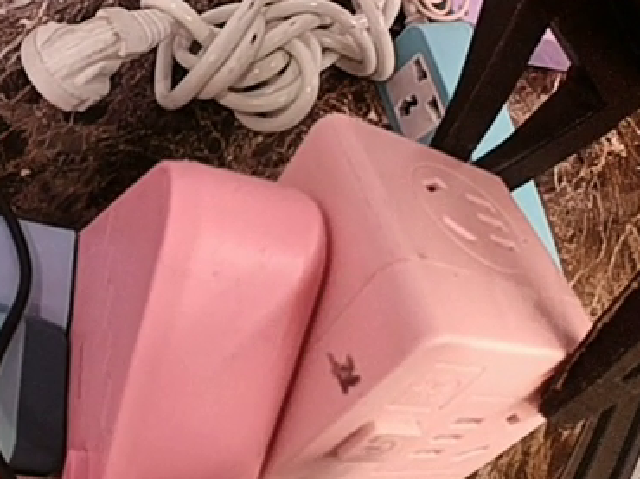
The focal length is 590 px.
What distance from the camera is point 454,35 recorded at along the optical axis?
0.842 ft

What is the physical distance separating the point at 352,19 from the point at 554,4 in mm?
125

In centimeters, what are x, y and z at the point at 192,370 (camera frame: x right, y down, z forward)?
(-2.1, 2.2, 9.5)

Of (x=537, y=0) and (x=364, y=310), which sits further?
(x=537, y=0)

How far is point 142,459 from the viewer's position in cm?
9.4

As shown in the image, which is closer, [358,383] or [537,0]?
[358,383]

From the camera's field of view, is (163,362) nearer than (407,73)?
Yes

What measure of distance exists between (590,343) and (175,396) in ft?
0.241

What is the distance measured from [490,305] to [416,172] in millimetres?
35

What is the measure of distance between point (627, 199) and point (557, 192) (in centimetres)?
7.1

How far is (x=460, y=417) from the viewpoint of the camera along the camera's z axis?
107 millimetres

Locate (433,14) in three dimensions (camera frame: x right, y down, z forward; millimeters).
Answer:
(55, -104, 262)

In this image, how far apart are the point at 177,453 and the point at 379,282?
4.5 centimetres

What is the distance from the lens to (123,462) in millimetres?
93

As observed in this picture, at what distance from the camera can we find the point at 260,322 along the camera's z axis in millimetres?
98

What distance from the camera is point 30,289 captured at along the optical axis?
0.144 m

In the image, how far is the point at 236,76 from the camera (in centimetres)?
21.3

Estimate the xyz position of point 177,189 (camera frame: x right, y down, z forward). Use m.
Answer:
(-0.023, -0.008, 0.094)

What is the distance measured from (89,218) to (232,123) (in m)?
0.076

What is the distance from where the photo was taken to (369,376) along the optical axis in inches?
3.55

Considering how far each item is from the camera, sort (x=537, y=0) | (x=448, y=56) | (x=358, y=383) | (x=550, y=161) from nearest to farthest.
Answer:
(x=358, y=383)
(x=537, y=0)
(x=550, y=161)
(x=448, y=56)

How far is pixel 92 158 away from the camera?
22.4 cm

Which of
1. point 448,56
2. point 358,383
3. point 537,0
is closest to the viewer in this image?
point 358,383
